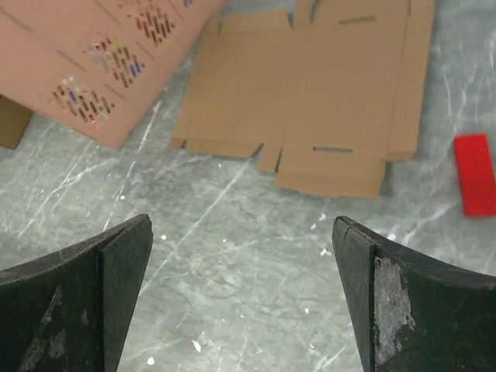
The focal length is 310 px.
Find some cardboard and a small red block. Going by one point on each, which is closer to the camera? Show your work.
Cardboard: at (321, 93), depth: about 41.4 cm
Small red block: at (473, 155), depth: about 31.2 cm
Compare the depths: 31.2 < 41.4
Closer to the camera: small red block
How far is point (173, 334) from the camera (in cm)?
39.0
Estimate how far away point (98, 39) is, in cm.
41.5
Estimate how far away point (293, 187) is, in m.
0.387
